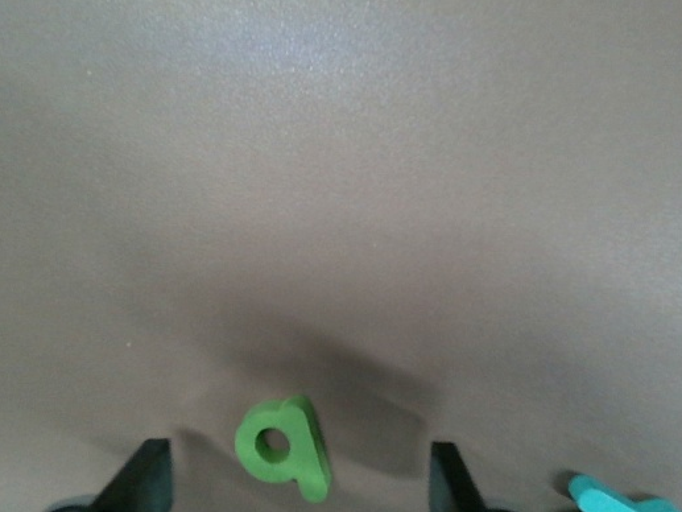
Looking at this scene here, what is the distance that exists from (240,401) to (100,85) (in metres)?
0.101

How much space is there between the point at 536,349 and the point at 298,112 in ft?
0.316

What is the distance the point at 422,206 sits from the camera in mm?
145

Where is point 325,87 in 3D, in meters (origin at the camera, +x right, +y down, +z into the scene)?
(-0.004, -0.046, 0.141)

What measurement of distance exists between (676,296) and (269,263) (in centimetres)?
11.7

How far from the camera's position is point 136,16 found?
0.141 m

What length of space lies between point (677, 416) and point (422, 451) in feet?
0.251

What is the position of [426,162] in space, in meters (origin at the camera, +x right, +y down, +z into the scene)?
(0.024, -0.026, 0.143)

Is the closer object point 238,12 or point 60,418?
point 238,12

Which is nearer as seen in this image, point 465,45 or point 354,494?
point 465,45

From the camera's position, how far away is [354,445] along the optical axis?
0.157m

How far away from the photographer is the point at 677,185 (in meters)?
0.140

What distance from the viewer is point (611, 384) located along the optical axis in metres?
0.149

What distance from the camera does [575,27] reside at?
13.5 cm

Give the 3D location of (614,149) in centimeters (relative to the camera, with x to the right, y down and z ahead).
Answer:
(7.4, -2.9, 13.9)

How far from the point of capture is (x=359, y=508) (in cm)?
16.1

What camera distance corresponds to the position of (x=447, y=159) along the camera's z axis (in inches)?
5.60

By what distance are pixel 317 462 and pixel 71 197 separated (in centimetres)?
10.7

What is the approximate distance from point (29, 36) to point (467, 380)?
16.0 cm

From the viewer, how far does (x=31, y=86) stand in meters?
0.146
